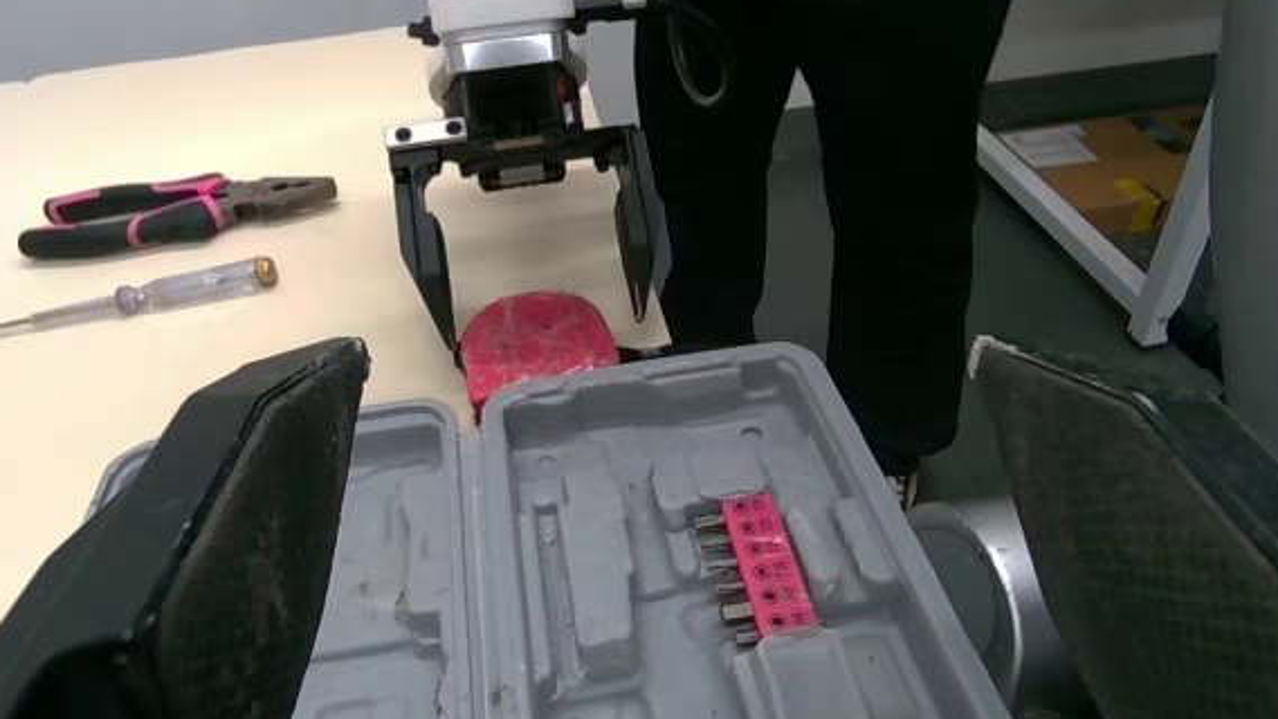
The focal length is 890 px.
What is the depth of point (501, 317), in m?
0.346
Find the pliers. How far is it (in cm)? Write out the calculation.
Pixel: (106, 221)
Edge pixels: (21, 234), (334, 186)
Apparent size = √((334 − 21)² + (234 − 186)²) = 317 px
True size ≈ 15.4 cm
Depth = focal length × true size / apparent size = 890 × 15.4 / 317 = 43.2 cm
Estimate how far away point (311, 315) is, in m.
0.387
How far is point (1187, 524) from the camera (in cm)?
6.7
